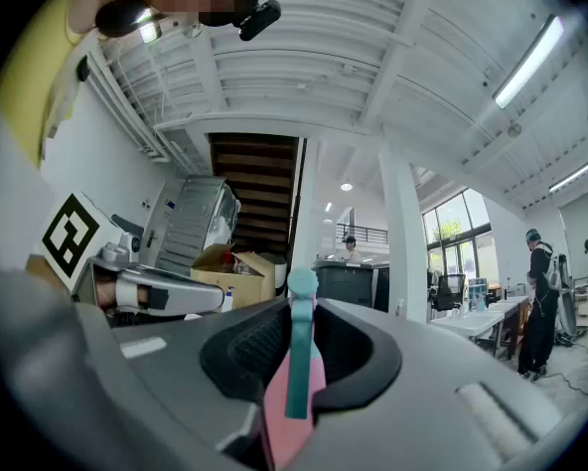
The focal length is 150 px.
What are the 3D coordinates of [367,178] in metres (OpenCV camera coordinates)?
(2.940, -2.275, 5.330)

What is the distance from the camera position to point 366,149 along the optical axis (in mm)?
1487

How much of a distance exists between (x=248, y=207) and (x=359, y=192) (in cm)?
554.1

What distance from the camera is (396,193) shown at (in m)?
1.134

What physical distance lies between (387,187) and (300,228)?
96.5 centimetres

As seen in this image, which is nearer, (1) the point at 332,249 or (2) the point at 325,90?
(2) the point at 325,90

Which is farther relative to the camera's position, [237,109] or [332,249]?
[332,249]

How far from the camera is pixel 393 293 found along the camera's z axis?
1036 mm

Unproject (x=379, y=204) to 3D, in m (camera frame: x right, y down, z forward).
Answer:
(4.008, -1.445, 6.284)

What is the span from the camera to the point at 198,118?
134.1 cm

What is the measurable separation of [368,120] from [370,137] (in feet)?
0.619

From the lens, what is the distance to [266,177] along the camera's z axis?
7.006 feet

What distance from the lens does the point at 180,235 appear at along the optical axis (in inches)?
49.45

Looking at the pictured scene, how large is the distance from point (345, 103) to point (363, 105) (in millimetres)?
197

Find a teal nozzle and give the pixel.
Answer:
(294, 368)

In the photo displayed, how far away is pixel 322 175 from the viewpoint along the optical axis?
5.813m

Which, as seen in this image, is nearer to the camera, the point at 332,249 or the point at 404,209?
the point at 404,209

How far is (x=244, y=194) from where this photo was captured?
7.592ft
